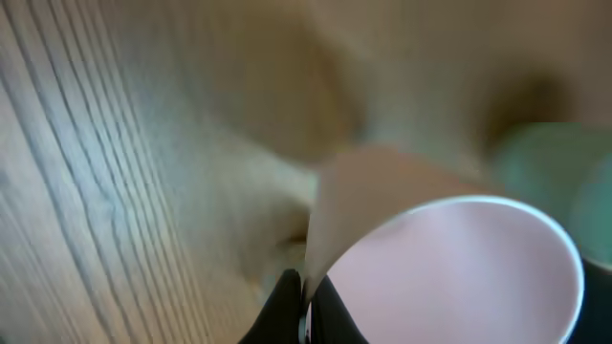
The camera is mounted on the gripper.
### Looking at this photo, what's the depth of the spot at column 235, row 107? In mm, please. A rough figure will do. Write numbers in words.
One hundred eighty-nine millimetres.

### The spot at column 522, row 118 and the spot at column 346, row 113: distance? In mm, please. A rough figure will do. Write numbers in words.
One hundred twenty-seven millimetres.

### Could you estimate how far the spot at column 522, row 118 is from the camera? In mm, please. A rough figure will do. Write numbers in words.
Two hundred sixteen millimetres.

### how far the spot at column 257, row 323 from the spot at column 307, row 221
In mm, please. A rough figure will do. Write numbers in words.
One hundred sixty millimetres.

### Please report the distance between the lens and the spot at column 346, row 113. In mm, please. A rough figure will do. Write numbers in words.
One hundred ninety-nine millimetres.

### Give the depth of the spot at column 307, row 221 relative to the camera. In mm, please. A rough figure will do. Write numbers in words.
Two hundred twenty-two millimetres.

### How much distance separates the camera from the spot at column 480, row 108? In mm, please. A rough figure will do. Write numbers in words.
Two hundred nine millimetres.

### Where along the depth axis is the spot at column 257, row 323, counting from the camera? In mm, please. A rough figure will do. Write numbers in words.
Sixty-three millimetres.

